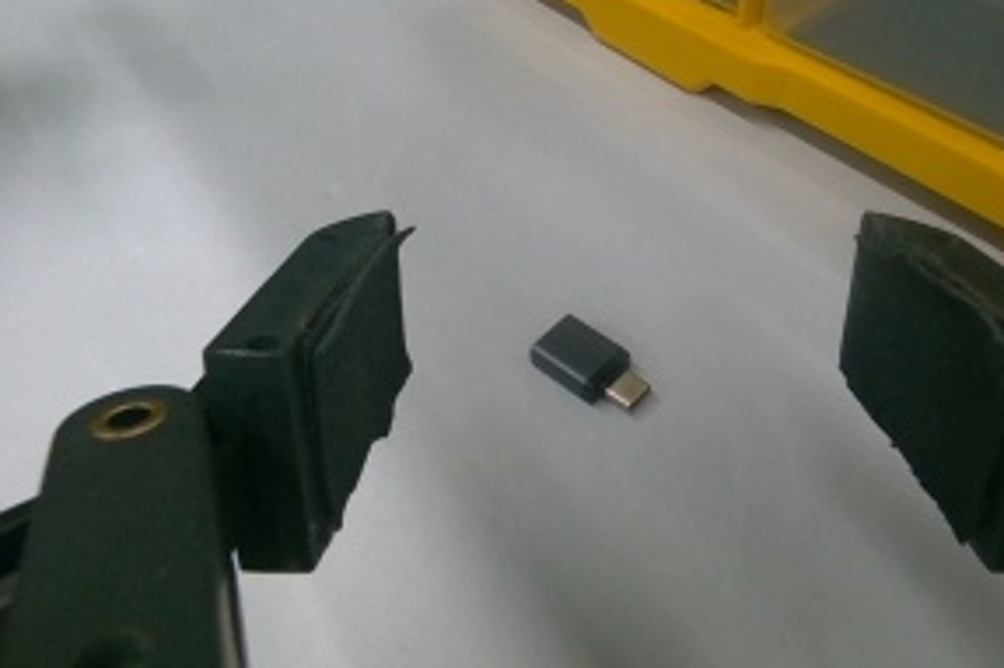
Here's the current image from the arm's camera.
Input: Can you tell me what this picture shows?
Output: A small dark adapter with a metal plug lies on a pale surface between two dark gripper jaws, with part of a yellow-framed object in the top right corner.
Input: The length of the small adapter at pixel <589, 361> is what in meters?
Output: Roughly 0.025 m.
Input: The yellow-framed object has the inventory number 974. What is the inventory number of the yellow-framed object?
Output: It's 974.
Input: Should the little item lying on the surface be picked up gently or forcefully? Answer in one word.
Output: Gently
Input: Judging by the image, how wide do you think the small adapter at pixel <589, 361> is in meters?
Output: Roughly 0.015 m.
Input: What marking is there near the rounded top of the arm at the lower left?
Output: There is a brass-coloured ring around a dark hole.
